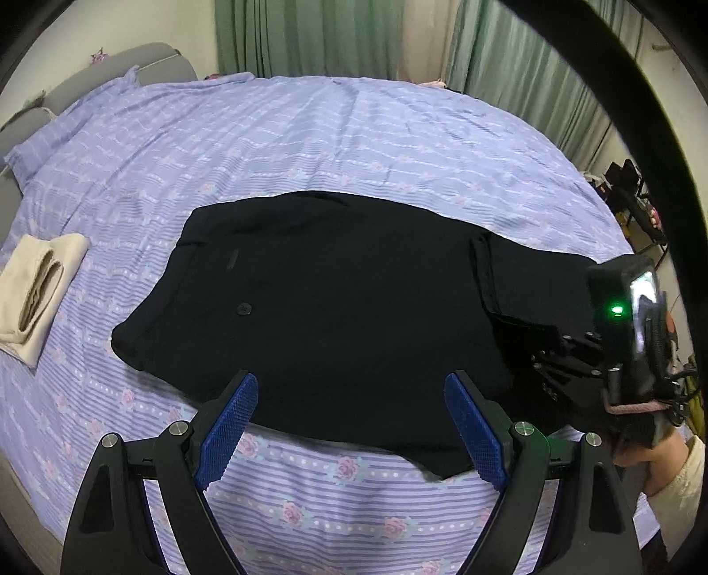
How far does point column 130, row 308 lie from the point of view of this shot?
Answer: 24.0 centimetres.
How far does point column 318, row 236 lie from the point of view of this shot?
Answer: 27.8 centimetres.
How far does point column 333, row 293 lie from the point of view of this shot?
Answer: 24.3 centimetres.
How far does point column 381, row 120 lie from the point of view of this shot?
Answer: 50.1 centimetres.
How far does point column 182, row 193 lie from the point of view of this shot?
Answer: 33.7 centimetres.
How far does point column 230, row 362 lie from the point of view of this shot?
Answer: 19.5 centimetres.
